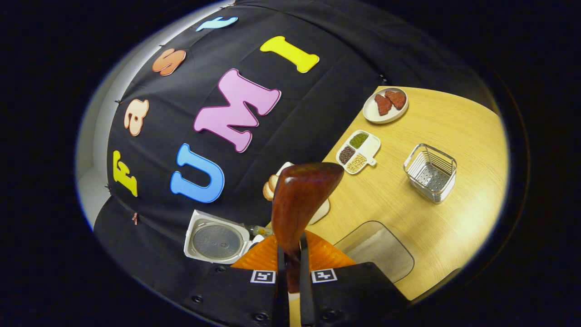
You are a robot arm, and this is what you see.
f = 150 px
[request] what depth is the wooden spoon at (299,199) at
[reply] 7.3 centimetres
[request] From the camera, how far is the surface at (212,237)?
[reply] 40.2 centimetres
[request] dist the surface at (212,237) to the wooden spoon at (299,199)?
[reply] 50.8 centimetres
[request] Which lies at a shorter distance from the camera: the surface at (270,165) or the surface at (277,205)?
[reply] the surface at (277,205)
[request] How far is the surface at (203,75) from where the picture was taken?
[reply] 46.3 centimetres
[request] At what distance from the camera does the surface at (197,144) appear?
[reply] 59.8 centimetres
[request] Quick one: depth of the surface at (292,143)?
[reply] 69.8 centimetres
